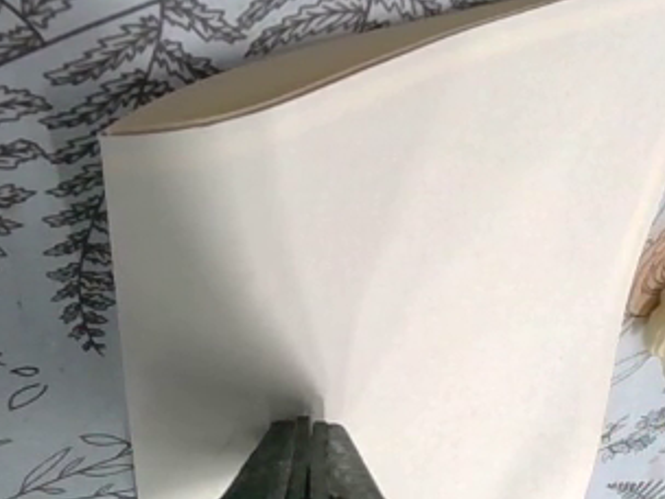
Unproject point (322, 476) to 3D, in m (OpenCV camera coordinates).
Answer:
(-0.001, 0.028, 0.114)

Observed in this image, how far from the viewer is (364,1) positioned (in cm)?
10.3

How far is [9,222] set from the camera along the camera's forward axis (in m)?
0.097

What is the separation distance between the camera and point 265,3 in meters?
0.096

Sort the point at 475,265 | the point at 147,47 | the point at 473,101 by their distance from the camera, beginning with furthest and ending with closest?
the point at 475,265, the point at 473,101, the point at 147,47

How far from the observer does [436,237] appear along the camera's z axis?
13.3 centimetres

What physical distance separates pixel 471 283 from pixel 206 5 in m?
0.068

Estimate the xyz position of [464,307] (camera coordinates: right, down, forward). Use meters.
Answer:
(0.021, 0.009, 0.149)

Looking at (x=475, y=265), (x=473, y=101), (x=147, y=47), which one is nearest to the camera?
(x=147, y=47)

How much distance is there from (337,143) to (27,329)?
42 millimetres

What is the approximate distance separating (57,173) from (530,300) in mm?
87

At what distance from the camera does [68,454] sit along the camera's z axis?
126 millimetres

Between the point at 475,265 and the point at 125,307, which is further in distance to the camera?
the point at 475,265

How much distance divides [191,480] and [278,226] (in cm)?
4.7

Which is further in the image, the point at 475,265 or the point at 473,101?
the point at 475,265

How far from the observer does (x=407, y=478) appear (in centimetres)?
17.4

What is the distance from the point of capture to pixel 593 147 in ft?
0.454

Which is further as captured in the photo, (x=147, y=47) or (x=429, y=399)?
(x=429, y=399)

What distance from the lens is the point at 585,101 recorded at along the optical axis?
0.430ft

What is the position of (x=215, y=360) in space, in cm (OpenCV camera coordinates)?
(-1.6, 1.5, 12.6)

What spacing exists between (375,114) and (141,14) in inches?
1.27

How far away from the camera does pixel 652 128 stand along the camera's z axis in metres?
0.143

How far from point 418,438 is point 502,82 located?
73 mm
